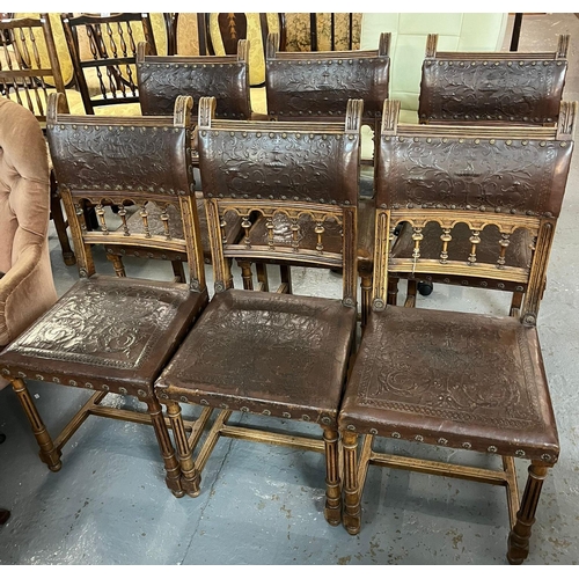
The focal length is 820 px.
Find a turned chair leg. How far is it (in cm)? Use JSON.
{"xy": [351, 483], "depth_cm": 202.8}
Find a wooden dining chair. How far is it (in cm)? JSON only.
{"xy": [270, 323], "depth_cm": 213.1}
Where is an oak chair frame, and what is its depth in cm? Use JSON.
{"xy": [284, 254], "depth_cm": 222.3}
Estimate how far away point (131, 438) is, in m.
2.445
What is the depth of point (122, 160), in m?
2.180
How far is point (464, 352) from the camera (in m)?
1.997
